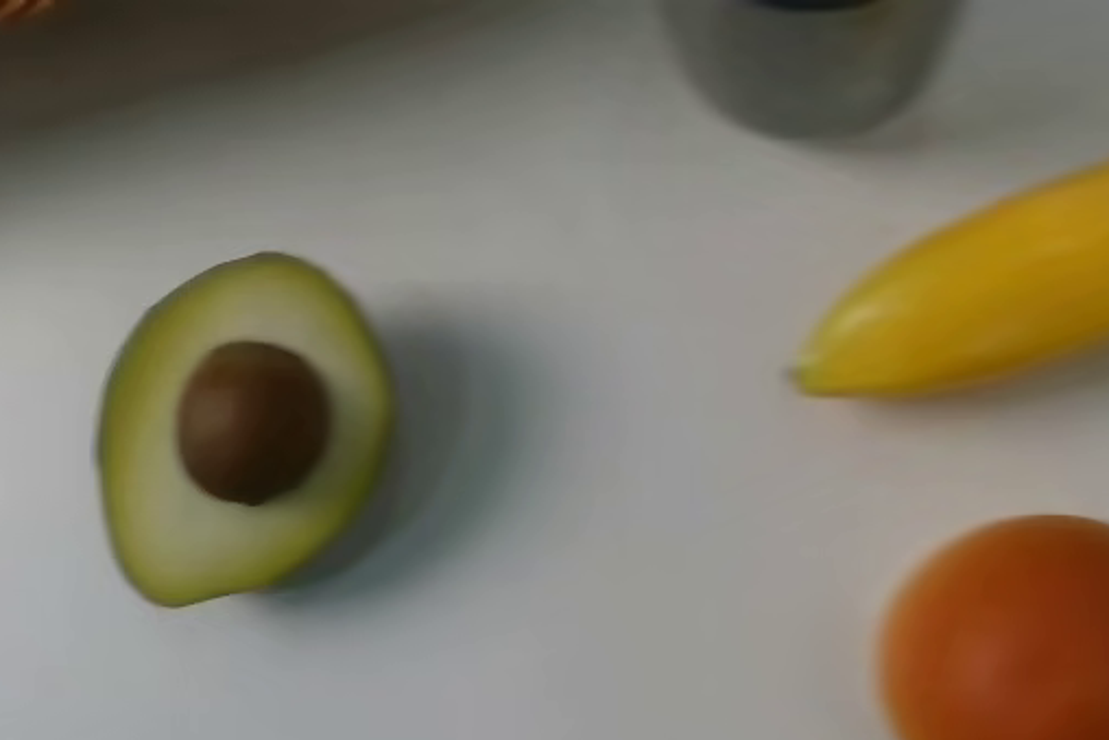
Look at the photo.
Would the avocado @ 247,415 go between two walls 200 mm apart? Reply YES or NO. YES
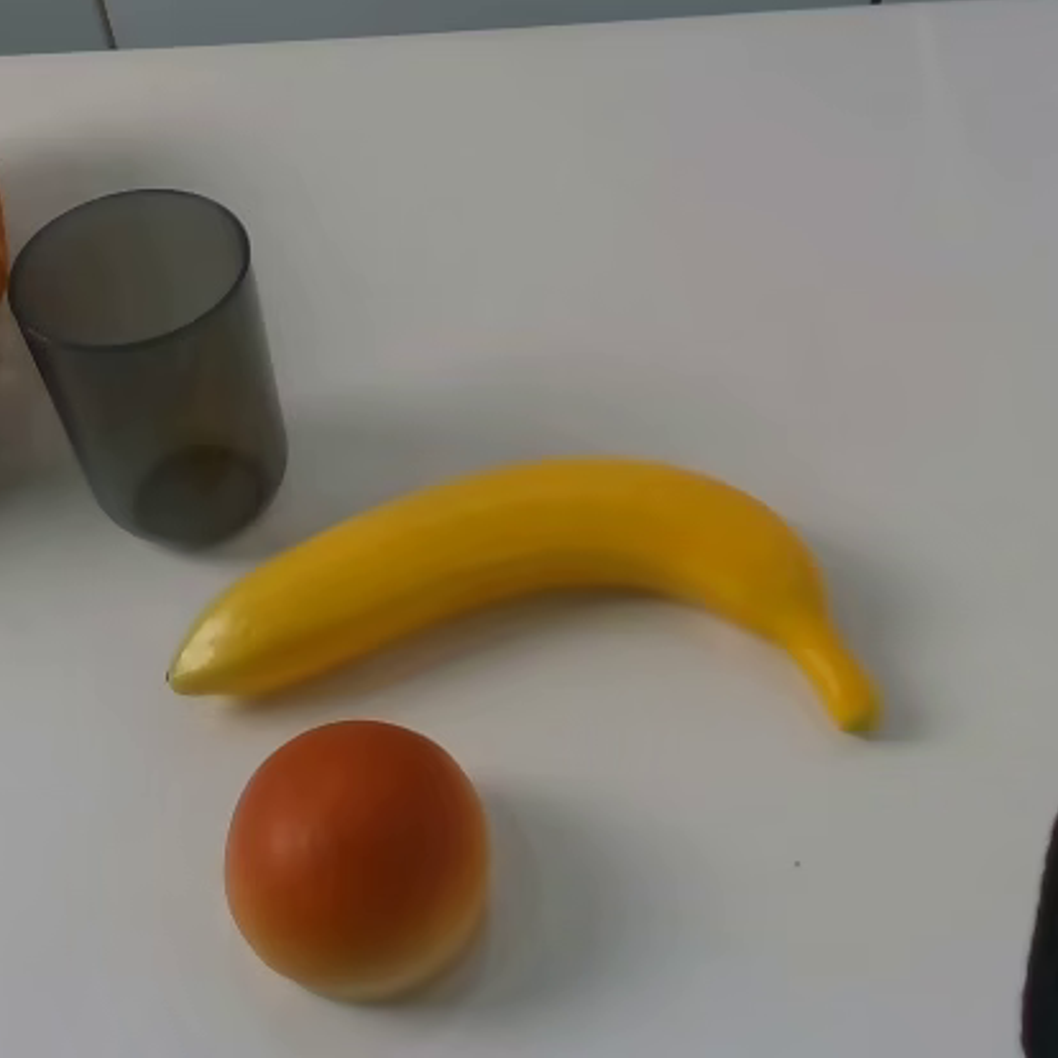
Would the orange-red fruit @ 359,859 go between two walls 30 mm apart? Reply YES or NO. NO
